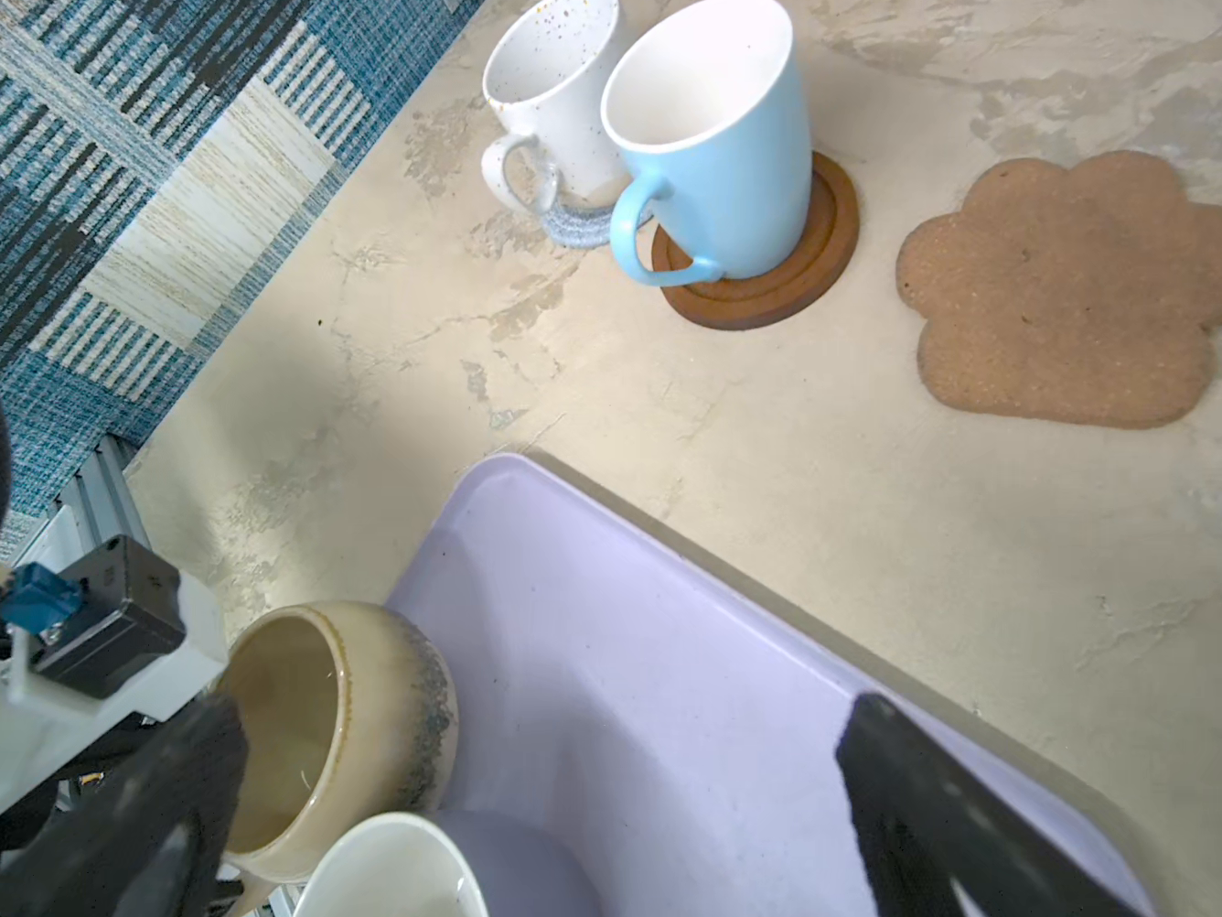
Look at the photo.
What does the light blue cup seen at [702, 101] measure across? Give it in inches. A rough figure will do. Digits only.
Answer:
3
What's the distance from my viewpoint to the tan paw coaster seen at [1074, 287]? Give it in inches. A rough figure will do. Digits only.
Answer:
10
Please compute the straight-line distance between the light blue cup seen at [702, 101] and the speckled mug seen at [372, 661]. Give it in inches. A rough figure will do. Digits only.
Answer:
11
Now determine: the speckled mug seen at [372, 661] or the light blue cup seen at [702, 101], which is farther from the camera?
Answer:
light blue cup
